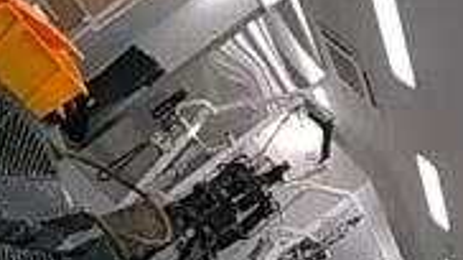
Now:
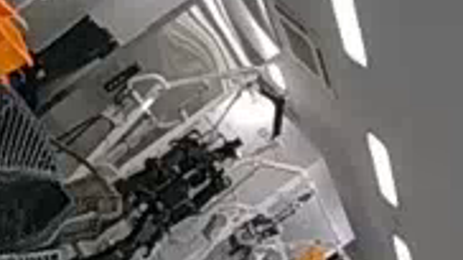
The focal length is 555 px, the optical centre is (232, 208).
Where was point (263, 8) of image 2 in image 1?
[308, 34]
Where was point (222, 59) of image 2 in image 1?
[267, 85]
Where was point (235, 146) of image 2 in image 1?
[283, 170]
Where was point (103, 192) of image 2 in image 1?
[152, 217]
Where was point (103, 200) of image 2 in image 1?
[152, 225]
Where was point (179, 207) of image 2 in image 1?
[226, 232]
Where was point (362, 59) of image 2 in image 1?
[410, 81]
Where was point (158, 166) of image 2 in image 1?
[207, 191]
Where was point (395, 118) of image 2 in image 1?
[446, 139]
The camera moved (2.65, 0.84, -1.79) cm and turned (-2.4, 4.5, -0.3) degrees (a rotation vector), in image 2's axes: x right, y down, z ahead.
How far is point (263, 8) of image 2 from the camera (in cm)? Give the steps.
Same point in image 1: (308, 34)
Lens distortion: small
With the camera's turn undone = (308, 34) rotated by (2.4, -4.5, 0.3) degrees = (266, 10)
Shift in x = 266 − 263 = 3 px, too small to triangulate
Depth by eye ≈ 604.7 cm
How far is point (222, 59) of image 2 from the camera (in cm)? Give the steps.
Same point in image 1: (267, 85)
Lens distortion: small
With the camera's turn undone = (267, 85) rotated by (2.4, -4.5, 0.3) degrees = (224, 61)
Shift in x = 224 − 222 = 2 px, too small to triangulate
Depth by eye ≈ 568.3 cm
